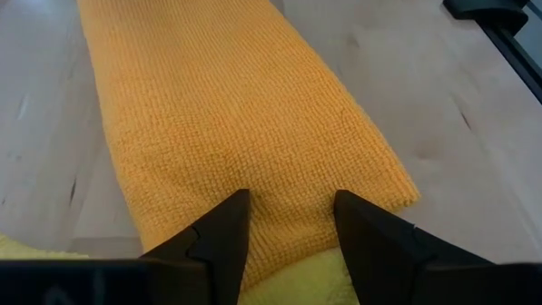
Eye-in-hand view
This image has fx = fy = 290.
Depth order question: does the orange strip near (287, 185) come after the spot at (461, 132) going away from the camera? (Y/N)
=> N.
how far away is the spot at (303, 162) from the camera in this shot
In cm, please.
=> 11.8cm.
I'd like the distance from the camera to the spot at (357, 166). In cm, please.
=> 11.8cm.
